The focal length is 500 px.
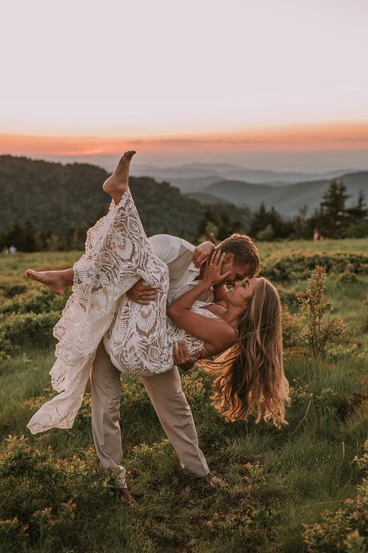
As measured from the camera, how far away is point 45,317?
358 inches

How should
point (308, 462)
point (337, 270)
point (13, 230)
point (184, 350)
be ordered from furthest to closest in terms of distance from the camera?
1. point (13, 230)
2. point (337, 270)
3. point (308, 462)
4. point (184, 350)

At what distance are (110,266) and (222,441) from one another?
8.02ft

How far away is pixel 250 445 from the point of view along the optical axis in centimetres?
486

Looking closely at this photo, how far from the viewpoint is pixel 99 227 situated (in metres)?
3.65

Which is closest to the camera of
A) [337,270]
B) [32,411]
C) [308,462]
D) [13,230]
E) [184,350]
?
[184,350]

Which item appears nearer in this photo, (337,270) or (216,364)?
(216,364)

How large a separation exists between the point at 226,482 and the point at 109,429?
1224 mm

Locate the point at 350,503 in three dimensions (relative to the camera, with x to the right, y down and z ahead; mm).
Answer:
(1048, 1427, 3174)

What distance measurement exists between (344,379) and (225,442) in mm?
1706

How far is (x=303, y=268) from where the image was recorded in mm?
12648

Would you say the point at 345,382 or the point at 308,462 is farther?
the point at 345,382

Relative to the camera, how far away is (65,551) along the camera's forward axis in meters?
3.44

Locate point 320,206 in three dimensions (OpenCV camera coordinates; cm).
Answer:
(1766, -913, 6544)

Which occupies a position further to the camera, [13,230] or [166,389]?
[13,230]

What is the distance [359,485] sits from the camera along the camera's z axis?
367 centimetres

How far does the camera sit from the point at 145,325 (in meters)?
3.69

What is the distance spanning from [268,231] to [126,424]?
3479 cm

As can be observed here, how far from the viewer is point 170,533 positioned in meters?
3.78

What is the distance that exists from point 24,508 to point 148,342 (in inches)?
58.8

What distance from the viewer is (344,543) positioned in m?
2.72

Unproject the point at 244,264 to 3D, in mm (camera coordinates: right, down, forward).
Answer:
(468, -93, 3889)

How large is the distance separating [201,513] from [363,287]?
320 inches
